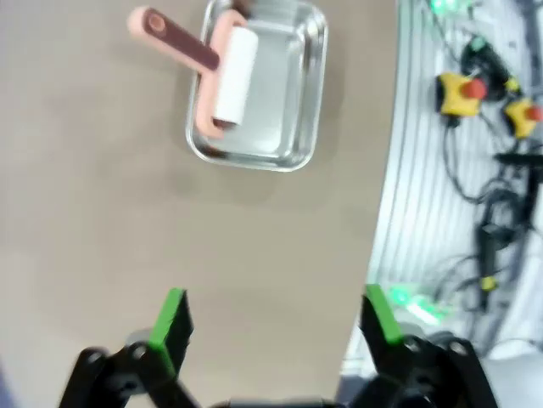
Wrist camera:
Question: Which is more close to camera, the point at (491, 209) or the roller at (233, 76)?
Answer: It's the roller at (233, 76).

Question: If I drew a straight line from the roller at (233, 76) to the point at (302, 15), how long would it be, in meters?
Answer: Around 0.110 metres, point to point.

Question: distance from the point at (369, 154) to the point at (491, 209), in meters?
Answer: Roughly 0.456 metres in a straight line.

